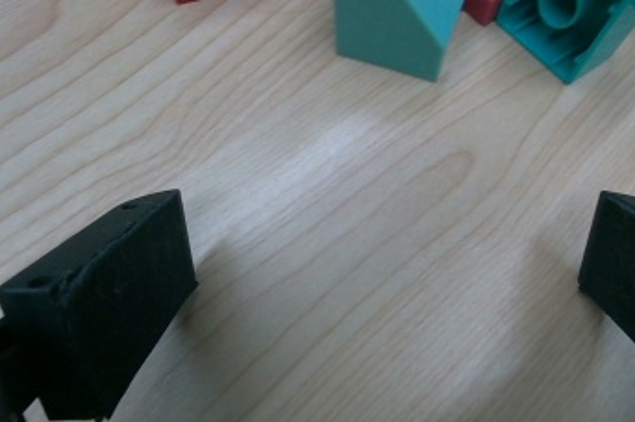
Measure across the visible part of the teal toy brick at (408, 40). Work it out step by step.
Actual span ≈ 3.2 cm
Edges: (337, 40), (448, 40)
Span in the image = 448 - 337 = 111 px
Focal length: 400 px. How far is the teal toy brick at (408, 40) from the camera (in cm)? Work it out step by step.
Depth = focal length × actual span / span in the image = 400 × 3.2 / 111 = 11.5 cm
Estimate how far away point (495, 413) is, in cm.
8.5
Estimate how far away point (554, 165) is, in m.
0.107
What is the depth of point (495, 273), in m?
0.096
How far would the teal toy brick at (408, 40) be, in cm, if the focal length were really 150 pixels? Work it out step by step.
Depth = focal length × actual span / span in the image = 150 × 3.2 / 111 = 4.3 cm
